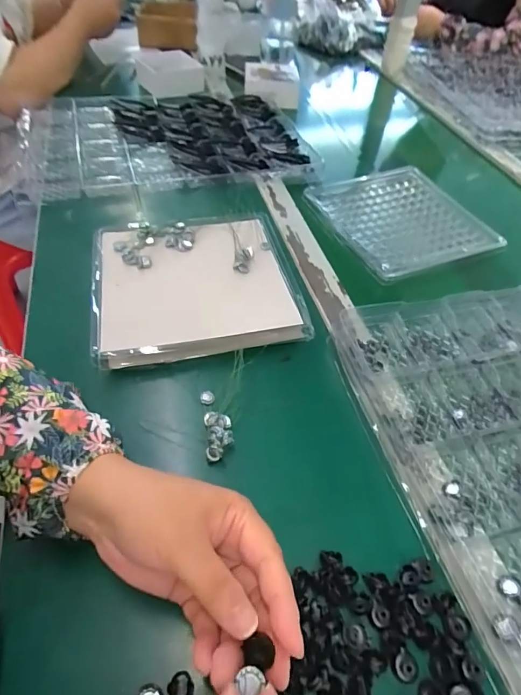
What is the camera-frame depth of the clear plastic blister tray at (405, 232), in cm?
60.2
